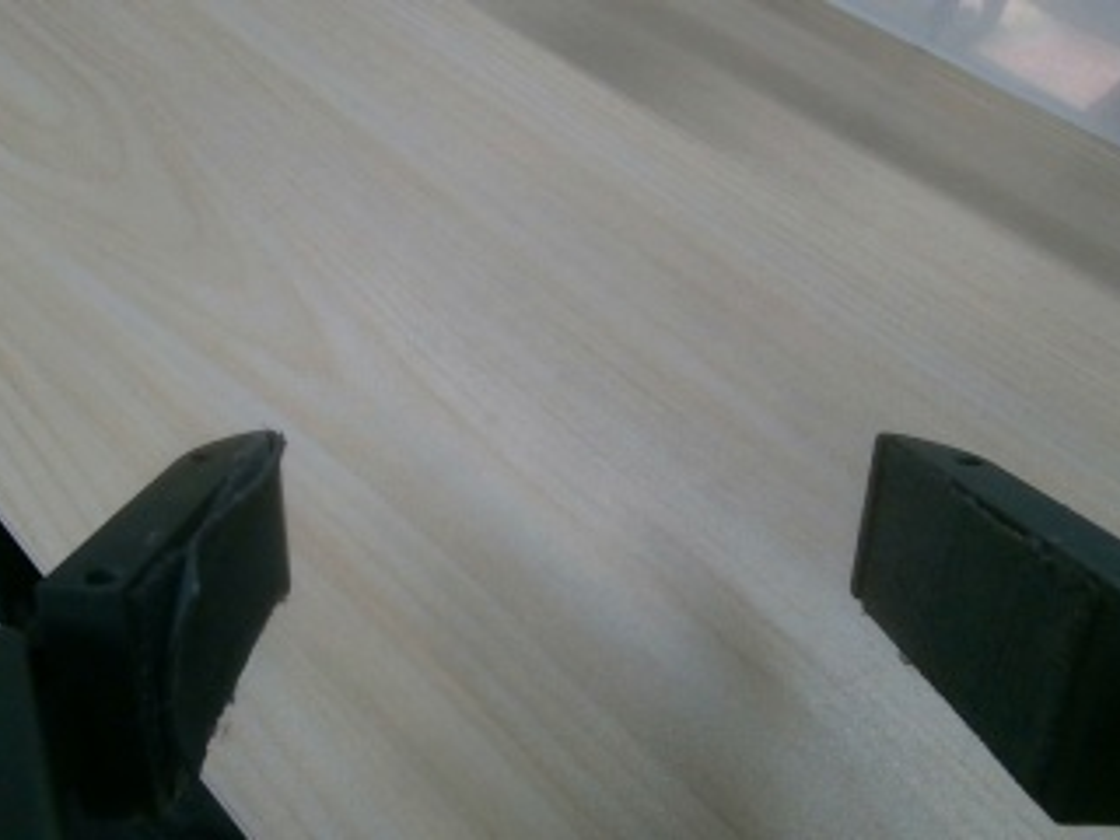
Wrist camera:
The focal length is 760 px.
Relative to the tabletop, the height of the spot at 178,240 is 0 in.
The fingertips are 1 in off the tabletop.
